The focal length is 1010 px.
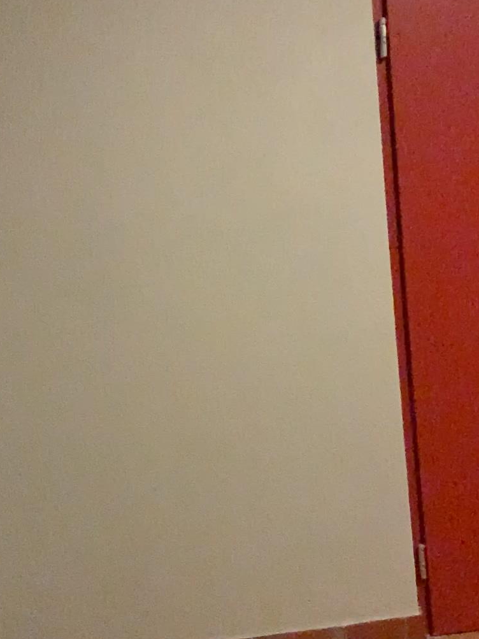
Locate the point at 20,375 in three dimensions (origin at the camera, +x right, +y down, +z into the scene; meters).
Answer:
(-0.66, 0.17, 3.05)

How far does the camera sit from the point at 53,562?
123 inches

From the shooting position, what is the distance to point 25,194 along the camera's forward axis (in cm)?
301

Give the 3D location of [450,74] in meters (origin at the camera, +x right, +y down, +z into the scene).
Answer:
(0.64, -0.74, 3.13)

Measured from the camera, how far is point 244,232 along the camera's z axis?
3.08 meters

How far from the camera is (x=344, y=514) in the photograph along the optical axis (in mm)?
3204

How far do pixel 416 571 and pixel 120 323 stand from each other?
126cm

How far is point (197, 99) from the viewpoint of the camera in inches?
119

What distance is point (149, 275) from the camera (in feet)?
10.1

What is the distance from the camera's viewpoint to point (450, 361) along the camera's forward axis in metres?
3.23

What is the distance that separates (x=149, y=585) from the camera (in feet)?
10.4

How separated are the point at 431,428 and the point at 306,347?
0.49 meters

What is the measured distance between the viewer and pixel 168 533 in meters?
3.15

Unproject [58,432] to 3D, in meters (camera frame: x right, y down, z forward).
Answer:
(-0.55, 0.35, 3.09)
